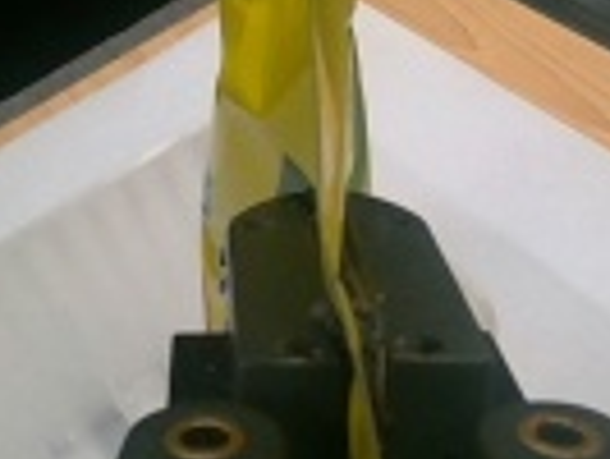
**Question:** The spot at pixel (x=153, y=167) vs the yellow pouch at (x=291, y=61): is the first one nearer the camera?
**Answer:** no

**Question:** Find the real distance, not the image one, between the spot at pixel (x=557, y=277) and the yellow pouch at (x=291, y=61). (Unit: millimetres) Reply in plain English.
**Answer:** In the real scene, the spot at pixel (x=557, y=277) and the yellow pouch at (x=291, y=61) are separated by 291 millimetres, point to point.

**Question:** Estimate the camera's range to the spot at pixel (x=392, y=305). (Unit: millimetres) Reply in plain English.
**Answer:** Seen from the camera, the spot at pixel (x=392, y=305) lies at a depth of 86 millimetres.

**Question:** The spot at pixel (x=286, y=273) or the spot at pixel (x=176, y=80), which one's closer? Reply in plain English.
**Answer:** Comparing how far the spot at pixel (x=176, y=80) and the spot at pixel (x=286, y=273) are from the camera, the nearer is the spot at pixel (x=286, y=273).

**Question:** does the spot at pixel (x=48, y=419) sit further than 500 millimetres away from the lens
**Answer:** no

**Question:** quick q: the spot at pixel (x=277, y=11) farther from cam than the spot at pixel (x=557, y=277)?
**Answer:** no

